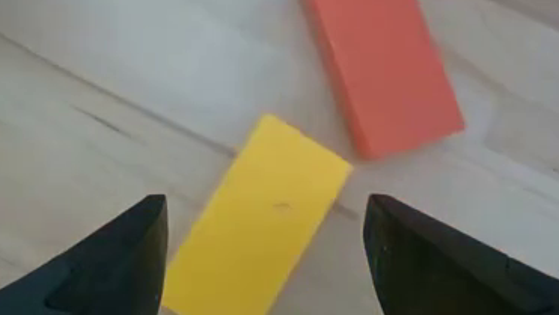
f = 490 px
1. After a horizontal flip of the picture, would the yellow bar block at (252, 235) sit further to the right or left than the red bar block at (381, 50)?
right
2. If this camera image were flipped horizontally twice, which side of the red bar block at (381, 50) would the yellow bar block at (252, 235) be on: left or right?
left
